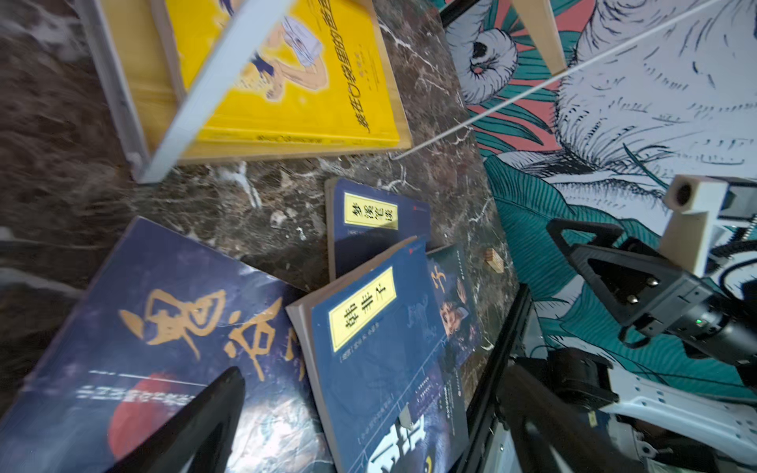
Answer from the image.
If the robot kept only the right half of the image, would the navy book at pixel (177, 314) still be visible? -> no
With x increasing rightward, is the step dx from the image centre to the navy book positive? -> no
